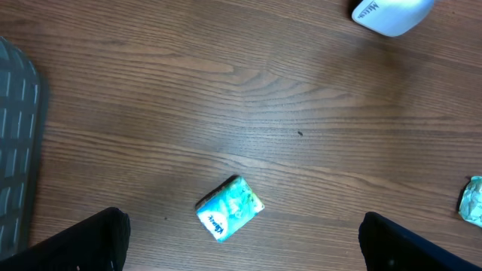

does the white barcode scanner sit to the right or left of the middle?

Right

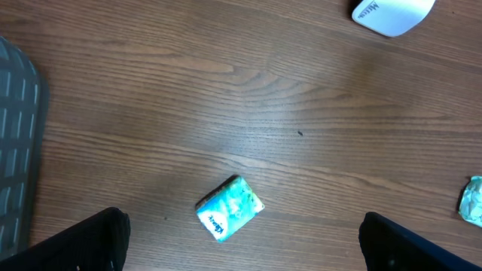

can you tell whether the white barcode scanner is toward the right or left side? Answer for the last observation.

Right

